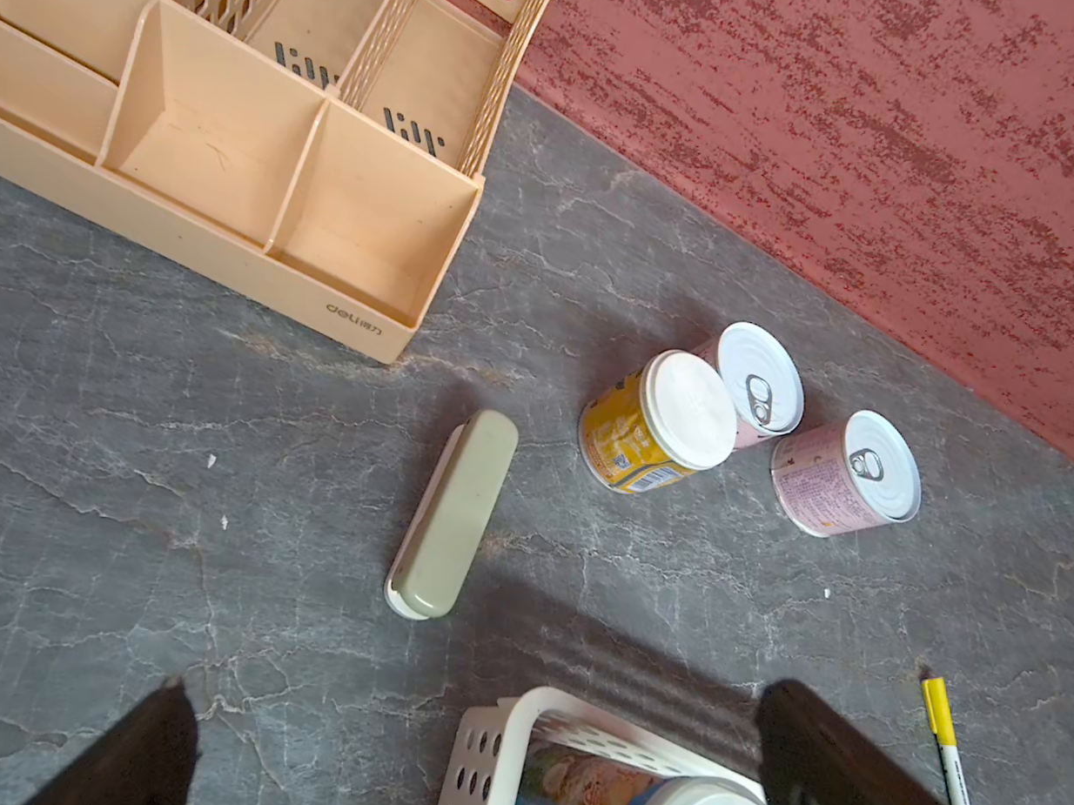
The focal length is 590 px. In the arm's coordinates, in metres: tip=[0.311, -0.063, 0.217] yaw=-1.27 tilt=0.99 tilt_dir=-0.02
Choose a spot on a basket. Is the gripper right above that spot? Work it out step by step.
Basket: pixel (258, 114)
Where the gripper would land: (279, 693)
Gap right in the picture ~ -0.053 m
Gap up in the picture ~ 0.243 m
Picture right, in the arm's axes = (cos(yaw), sin(yaw)) = (cos(-1.27), sin(-1.27)) = (0.296, -0.955)
Picture up, in the arm's axes = (-sin(yaw), cos(yaw)) = (0.955, 0.296)
Move = gap right * picture right + gap up * picture up = -0.053 * (0.296, -0.955) + 0.243 * (0.955, 0.296) = (0.216, 0.123) m
Goal = tip + move = (0.311, -0.063) + (0.216, 0.123) = (0.527, 0.060) m
Distance to move = sqrt(0.216**2 + 0.123**2) = 0.249 m
Lined up (within 0.02 m)? 0.249 >= 0.02, so no
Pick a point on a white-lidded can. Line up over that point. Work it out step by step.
White-lidded can: pixel (844, 469)
Where the gripper would land: (279, 693)
Gap right in the picture ~ 0.347 m
Gap up in the picture ~ 0.125 m
Picture right, in the arm's axes = (cos(yaw), sin(yaw)) = (cos(-1.27), sin(-1.27)) = (0.296, -0.955)
Picture up, in the arm's axes = (-sin(yaw), cos(yaw)) = (0.955, 0.296)
Move = gap right * picture right + gap up * picture up = 0.347 * (0.296, -0.955) + 0.125 * (0.955, 0.296) = (0.222, -0.294) m
Goal = tip + move = (0.311, -0.063) + (0.222, -0.294) = (0.533, -0.357) m
Distance to move = sqrt(0.222**2 + (-0.294)**2) = 0.368 m
Already lined up (within 0.02 m)? 0.368 >= 0.02, so no
